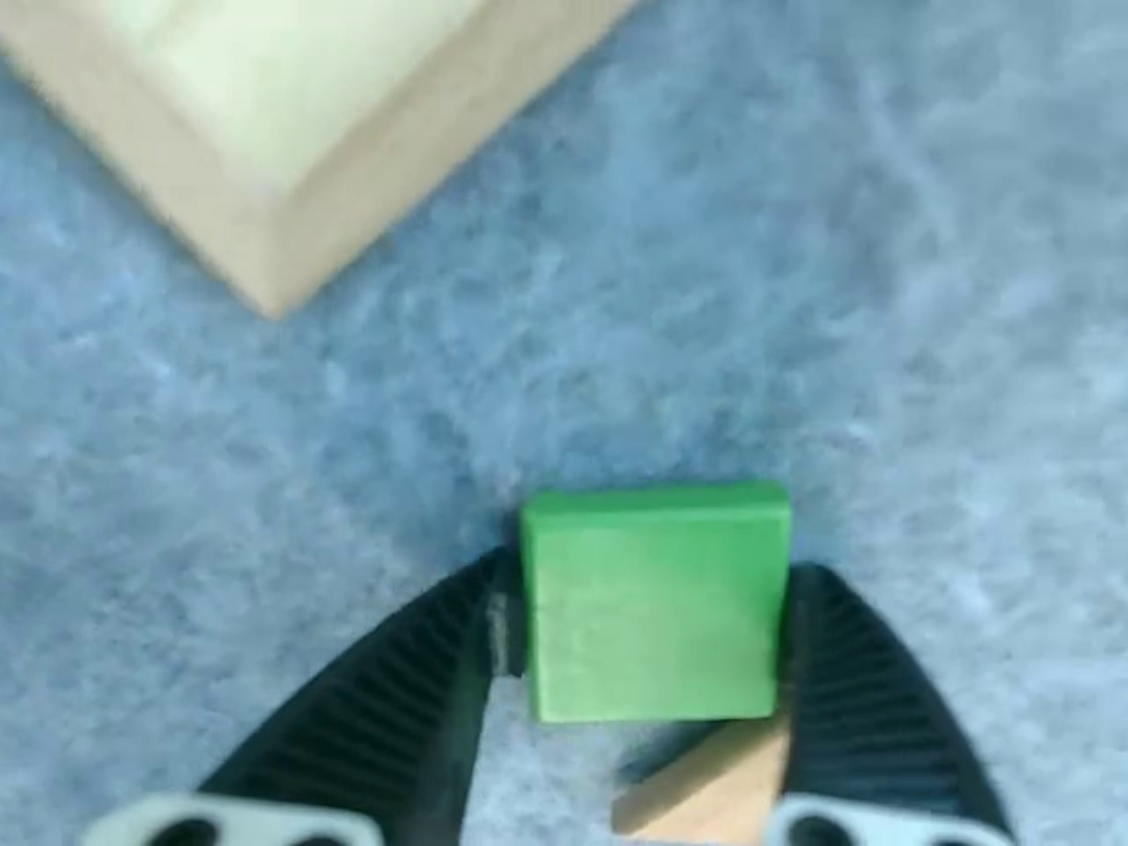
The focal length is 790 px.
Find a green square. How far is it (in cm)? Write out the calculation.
Position in the image: (656, 586)
Opposite edges: (530, 607), (783, 598)
Apparent span = √((783 − 530)² + (607 − 598)²) = 253 px
True span ≈ 3.2 cm
Depth = focal length × true span ÷ apparent span = 790 × 3.2 ÷ 253 = 10.0 cm
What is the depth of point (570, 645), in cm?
10.4
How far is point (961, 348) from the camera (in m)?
0.092
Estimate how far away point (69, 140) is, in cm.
8.6
